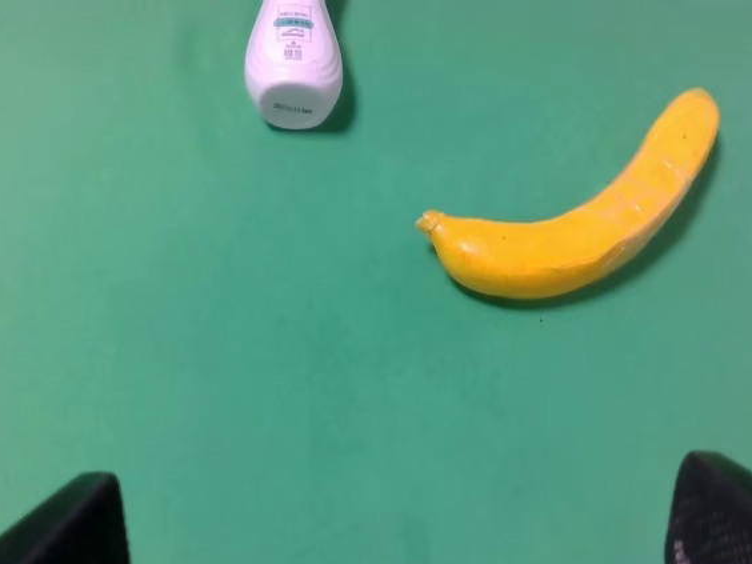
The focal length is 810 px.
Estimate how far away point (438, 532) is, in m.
0.338
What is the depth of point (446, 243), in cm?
37.1
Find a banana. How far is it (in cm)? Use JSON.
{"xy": [547, 259], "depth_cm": 36.4}
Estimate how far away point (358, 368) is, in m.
0.367
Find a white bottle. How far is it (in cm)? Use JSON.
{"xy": [295, 67], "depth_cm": 39.2}
